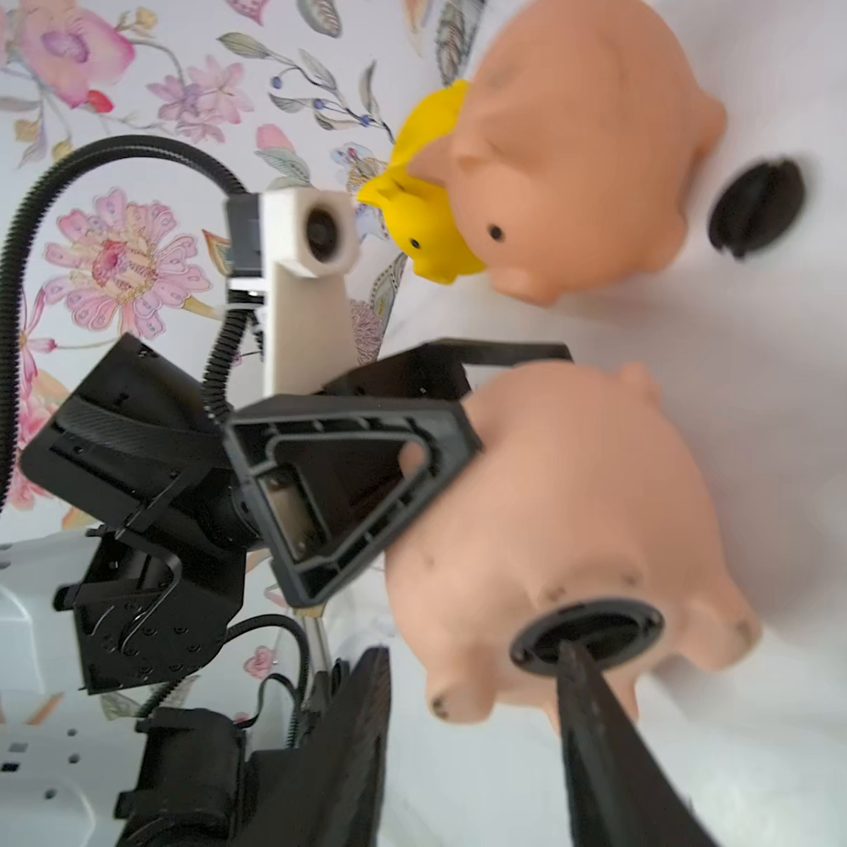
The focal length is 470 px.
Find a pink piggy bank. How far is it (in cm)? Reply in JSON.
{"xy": [591, 125], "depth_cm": 16.8}
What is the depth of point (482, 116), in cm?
16.8
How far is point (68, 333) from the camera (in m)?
0.51
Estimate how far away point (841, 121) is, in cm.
16.2
